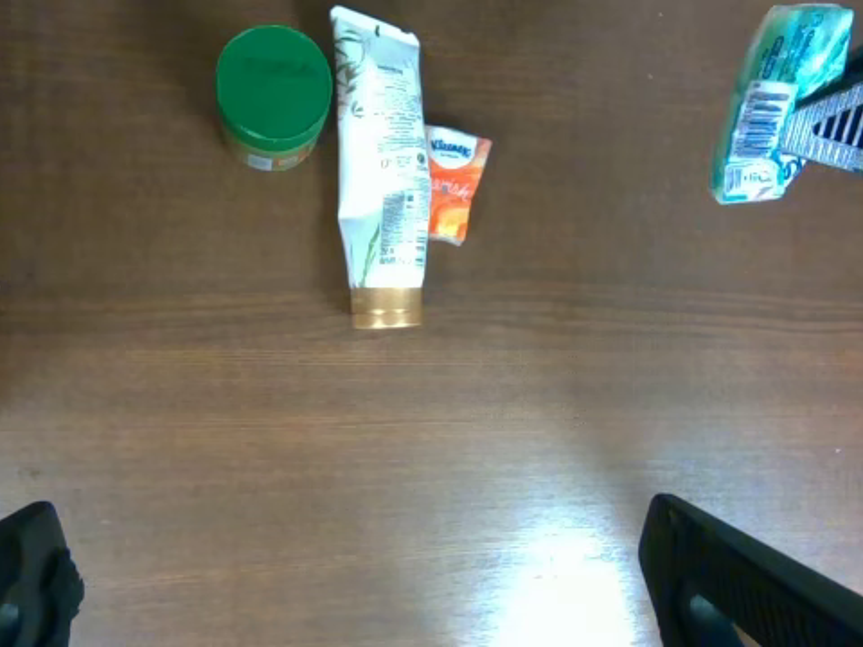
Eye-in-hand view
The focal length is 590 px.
Of the packet seen at x=457, y=150 and the green-lidded jar seen at x=274, y=72, the fingers are closer to the green-lidded jar.
